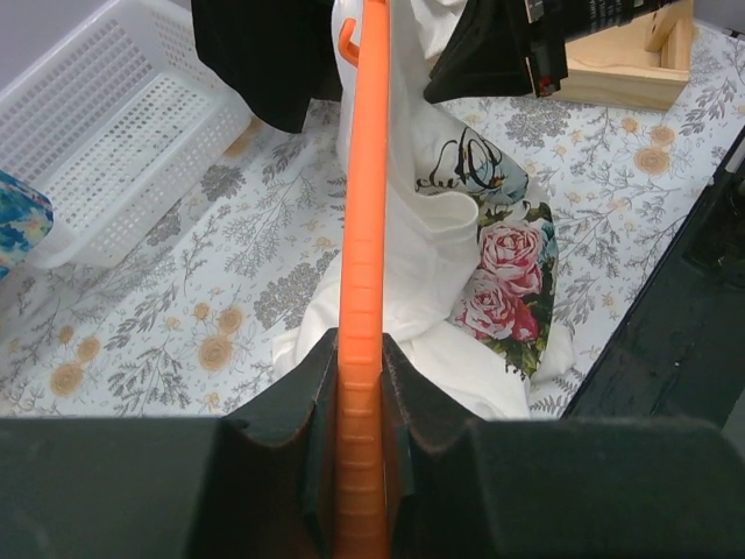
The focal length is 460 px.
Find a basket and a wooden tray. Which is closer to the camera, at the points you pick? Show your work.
Basket: pixel (118, 121), depth ~ 66.1 cm
Wooden tray: pixel (634, 64), depth ~ 58.7 cm
Compare the depths: 58.7 < 66.1
Closer to the camera: wooden tray
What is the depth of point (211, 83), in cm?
64.4
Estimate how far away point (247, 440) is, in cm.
4.1
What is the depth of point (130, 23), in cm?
62.3
